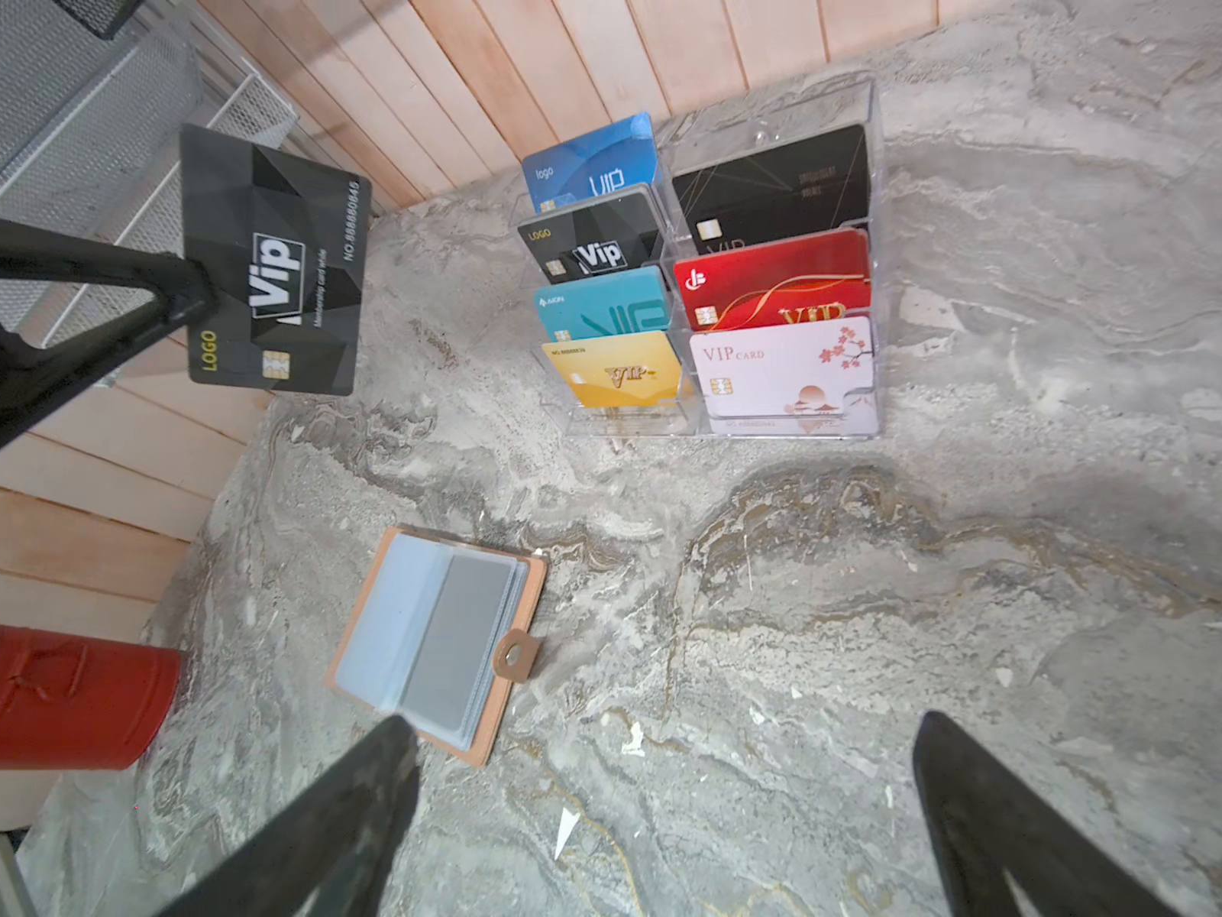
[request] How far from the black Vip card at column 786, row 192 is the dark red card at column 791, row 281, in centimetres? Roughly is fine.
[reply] Close to 4 cm.
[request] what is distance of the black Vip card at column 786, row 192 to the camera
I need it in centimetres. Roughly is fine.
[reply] 23 cm, roughly.
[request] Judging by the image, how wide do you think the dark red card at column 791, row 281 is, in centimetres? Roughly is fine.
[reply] roughly 3 cm
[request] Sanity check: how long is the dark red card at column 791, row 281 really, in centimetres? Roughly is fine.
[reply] It's about 9 cm long.
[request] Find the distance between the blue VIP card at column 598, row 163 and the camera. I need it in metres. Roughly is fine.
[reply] 0.27 m.
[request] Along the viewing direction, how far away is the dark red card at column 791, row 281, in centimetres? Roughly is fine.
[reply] 23 cm from the camera.
